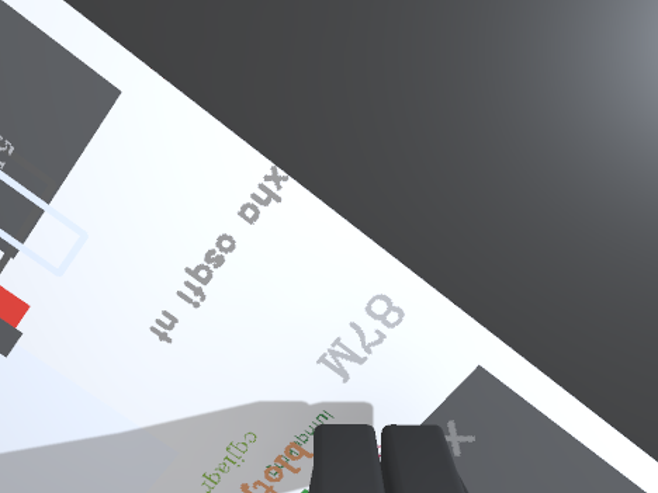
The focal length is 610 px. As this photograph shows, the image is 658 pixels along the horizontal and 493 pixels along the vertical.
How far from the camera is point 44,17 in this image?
95 mm

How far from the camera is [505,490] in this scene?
11.8cm

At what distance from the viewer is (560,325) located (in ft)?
0.357

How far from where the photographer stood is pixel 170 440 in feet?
0.380

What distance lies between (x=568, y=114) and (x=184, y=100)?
2.43 inches

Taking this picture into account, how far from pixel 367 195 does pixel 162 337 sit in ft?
0.150

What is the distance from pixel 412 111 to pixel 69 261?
6.5 cm

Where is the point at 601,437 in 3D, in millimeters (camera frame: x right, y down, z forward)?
(51, 36, 115)

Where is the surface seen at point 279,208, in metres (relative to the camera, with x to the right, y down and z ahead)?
(-0.009, -0.006, 0.103)

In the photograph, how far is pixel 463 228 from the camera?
0.342ft

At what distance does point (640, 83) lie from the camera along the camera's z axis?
0.098 meters

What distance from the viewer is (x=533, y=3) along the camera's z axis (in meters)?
0.095

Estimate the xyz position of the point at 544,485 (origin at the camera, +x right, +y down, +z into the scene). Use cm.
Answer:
(4.2, 4.6, 11.7)

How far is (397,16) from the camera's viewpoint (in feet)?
0.313

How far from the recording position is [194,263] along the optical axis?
0.106 m
